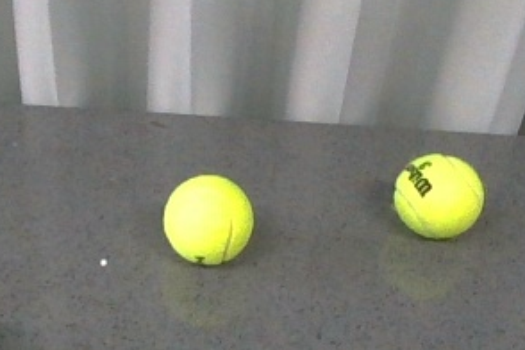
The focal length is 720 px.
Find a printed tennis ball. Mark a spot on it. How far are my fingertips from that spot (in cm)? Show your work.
Where the fingertips would meet: pixel (236, 311), depth ≈ 10.2 cm
Printed tennis ball: pixel (208, 213), depth ≈ 51.4 cm
Forward = object depth - fingertip depth = 51.4 - 10.2 = 41.2 cm
Right of the fingertips ≈ 1.5 cm
Down from the fingertips ≈ 1.6 cm
Total distance = sqrt(forward^2 + right^2 + down^2) = sqrt(41.2^2 + 1.5^2 + 1.6^2) = 41.3 cm
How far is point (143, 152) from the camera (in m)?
0.68
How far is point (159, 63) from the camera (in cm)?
73.5
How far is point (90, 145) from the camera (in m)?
0.69
